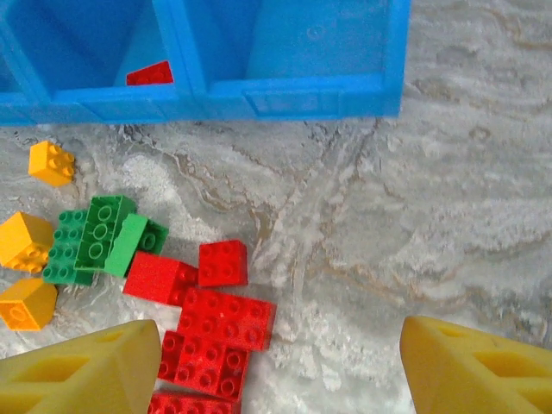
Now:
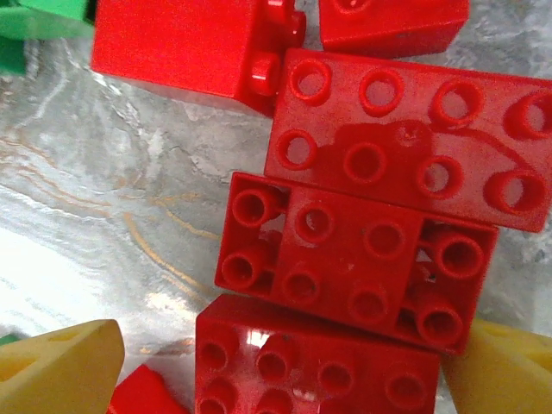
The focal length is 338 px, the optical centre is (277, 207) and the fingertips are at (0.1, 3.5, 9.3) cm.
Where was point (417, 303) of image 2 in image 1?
[222, 379]
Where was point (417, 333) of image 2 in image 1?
[222, 392]
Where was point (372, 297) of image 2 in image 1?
[206, 378]
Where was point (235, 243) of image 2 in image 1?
[163, 357]
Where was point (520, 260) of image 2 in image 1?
[274, 367]
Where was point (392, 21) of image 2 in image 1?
[219, 281]
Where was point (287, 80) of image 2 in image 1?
[185, 298]
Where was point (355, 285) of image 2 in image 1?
[200, 373]
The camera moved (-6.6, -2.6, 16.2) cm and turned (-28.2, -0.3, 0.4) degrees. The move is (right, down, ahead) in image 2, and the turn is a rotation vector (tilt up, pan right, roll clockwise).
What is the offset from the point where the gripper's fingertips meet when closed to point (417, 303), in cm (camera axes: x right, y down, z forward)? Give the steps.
Same point in image 1: (222, 379)
Lens distortion: small
With the camera's turn undone = (222, 379) rotated by (28.2, 0.3, -0.4) degrees = (230, 200)
Disparity in x = 230 - 417 = -187 px
Pixels from centre = 230 - 277 = -47 px
Depth = (focal length * move right - pixels from centre * move ahead) / disparity = (338 * (-6.6) - (-47) * 16.2) / (-187) = (-2230.8 - (-761.4)) / (-187) = -1469.4 / (-187) = 7.9 cm
Right of the camera = (x - centre x) * depth / focal length = (417 - 277) * 7.9 / 338 = 3.3 cm
Down from the camera = (y - centre y) * depth / focal length = (303 - 207) * 7.9 / 338 = 2.2 cm
Offset = (right, down, depth) - fingertips = (3.3, 2.2, 7.9) - (0.1, 3.5, 9.3) = (3.2, -1.3, -1.4) cm
Between the fingers? maybe
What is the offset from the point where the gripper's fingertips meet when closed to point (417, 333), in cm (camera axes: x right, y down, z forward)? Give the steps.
Same point in image 1: (222, 392)
Lens distortion: small
With the camera's turn undone = (222, 392) rotated by (28.2, 0.3, -0.4) degrees = (231, 210)
Disparity in x = 231 - 417 = -186 px
Pixels from centre = 231 - 277 = -46 px
Depth = (focal length * move right - pixels from centre * move ahead) / disparity = (338 * (-6.6) - (-46) * 16.2) / (-186) = (-2230.8 - (-745.2)) / (-186) = -1485.6 / (-186) = 8.0 cm
Right of the camera = (x - centre x) * depth / focal length = (417 - 277) * 8.0 / 338 = 3.3 cm
Down from the camera = (y - centre y) * depth / focal length = (333 - 207) * 8.0 / 338 = 3.0 cm
Offset = (right, down, depth) - fingertips = (3.3, 3.0, 8.0) - (0.1, 3.5, 9.3) = (3.2, -0.5, -1.3) cm
Between the fingers? maybe
